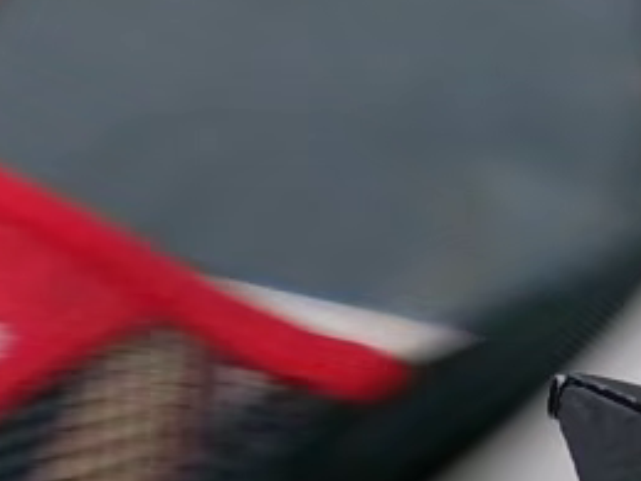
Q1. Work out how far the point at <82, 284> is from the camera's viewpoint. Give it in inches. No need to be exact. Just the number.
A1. 7

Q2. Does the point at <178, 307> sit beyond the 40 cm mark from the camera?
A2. no

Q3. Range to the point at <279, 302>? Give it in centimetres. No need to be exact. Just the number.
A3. 20

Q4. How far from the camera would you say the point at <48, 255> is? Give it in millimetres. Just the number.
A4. 190

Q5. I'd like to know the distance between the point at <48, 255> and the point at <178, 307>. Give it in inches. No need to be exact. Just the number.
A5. 1

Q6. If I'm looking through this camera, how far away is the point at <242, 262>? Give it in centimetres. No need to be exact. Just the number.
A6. 21

